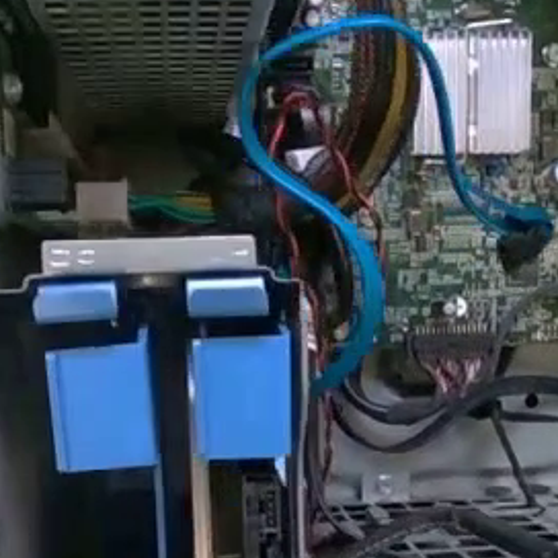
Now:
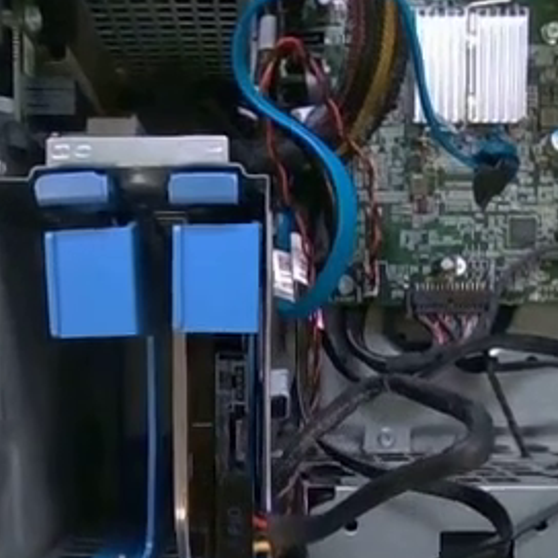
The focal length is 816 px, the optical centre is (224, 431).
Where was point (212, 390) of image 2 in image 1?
[239, 518]
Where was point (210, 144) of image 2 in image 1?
[233, 246]
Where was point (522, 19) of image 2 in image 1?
[524, 42]
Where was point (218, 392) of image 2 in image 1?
[246, 519]
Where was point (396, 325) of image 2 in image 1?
[392, 364]
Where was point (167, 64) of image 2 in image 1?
[148, 104]
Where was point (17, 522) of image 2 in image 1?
out of view
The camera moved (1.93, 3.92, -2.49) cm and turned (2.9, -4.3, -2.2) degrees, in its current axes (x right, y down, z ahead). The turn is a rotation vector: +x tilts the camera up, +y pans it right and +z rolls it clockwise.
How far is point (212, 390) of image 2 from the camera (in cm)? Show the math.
Match in image 1: (239, 518)
Lens distortion: small
Corrected for the turn = (239, 518) rotated by (-2.9, 4.3, 2.2) degrees = (297, 562)
Shift in y = 562 − 390 = 172 px
Pixels from centre = 562 − 431 = 131 px
Depth = (focal length × move down − pixels from centre × move ahead) ÷ shift = (816 × 3.92 − 131 × (-2.49)) ÷ 172 = (3198.72 − (-326.19)) ÷ 172 = 3524.91 ÷ 172 = 20.5 cm
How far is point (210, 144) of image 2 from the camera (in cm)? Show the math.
Match in image 1: (233, 246)
Lens distortion: small
Corrected for the turn = (233, 246) rotated by (-2.9, 4.3, 2.2) degrees = (300, 290)
Shift in y = 290 − 144 = 146 px
Pixels from centre = 290 − 431 = -141 px
Depth = (focal length × move down − pixels from centre × move ahead) ÷ shift = (816 × 3.92 − (-141) × (-2.49)) ÷ 146 = (3198.72 − 351.09) ÷ 146 = 2847.63 ÷ 146 = 19.5 cm
